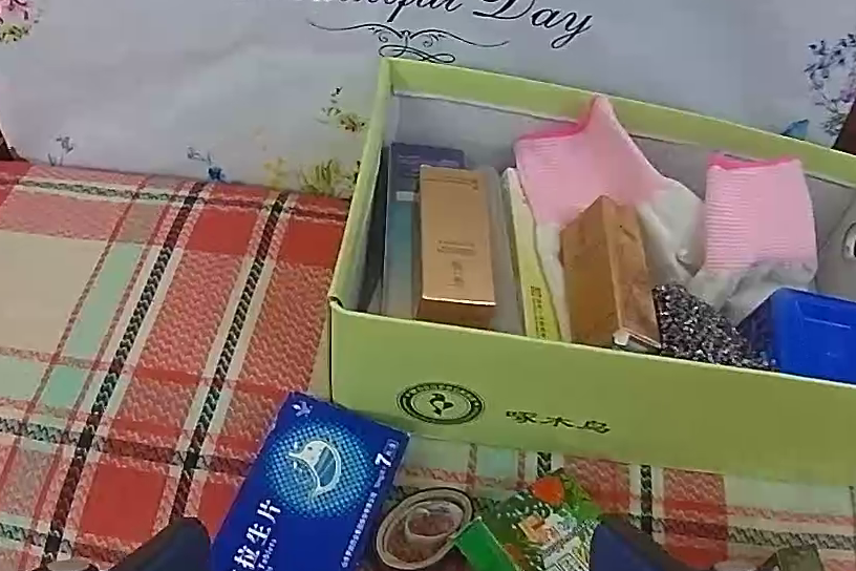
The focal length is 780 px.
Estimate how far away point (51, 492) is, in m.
0.315
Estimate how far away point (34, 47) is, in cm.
37.4
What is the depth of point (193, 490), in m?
0.324
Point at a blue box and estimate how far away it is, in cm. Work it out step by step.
Pixel: (302, 512)
Endpoints: (232, 502), (360, 555)
Apparent span = √((360 - 232)² + (555 - 502)²) = 139 px
Actual span ≈ 5.6 cm
Distance = focal length × actual span / apparent span = 780 × 5.6 / 139 = 31.4 cm
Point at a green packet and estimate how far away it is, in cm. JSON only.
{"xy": [529, 541], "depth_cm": 29.1}
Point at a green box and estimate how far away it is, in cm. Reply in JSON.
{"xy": [419, 375], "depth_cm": 30.7}
